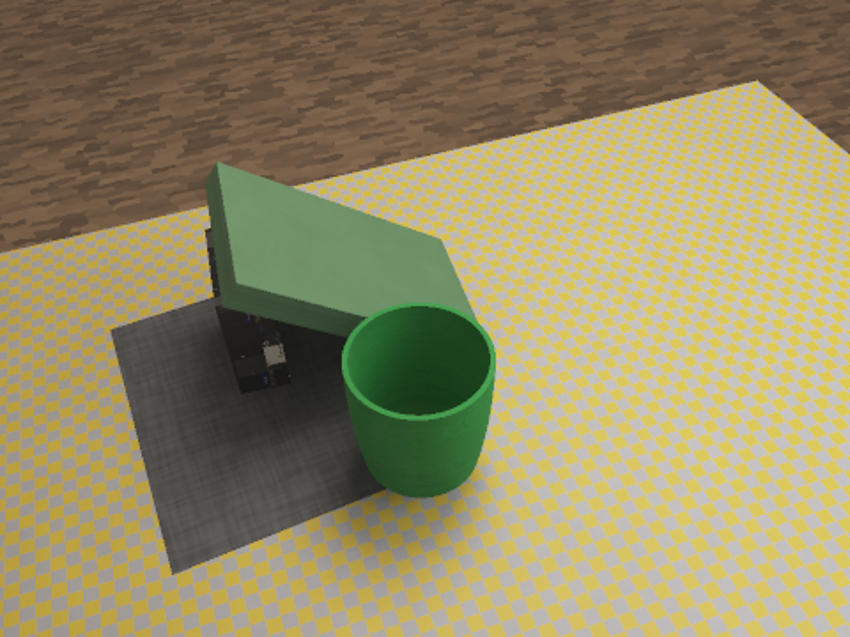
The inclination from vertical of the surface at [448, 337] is 1 deg.
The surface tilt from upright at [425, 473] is 5 deg.
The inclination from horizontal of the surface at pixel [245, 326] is 90 deg.
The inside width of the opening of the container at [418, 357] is 10.7 cm.
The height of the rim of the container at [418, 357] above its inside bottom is 11.6 cm.
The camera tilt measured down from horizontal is 47 deg.
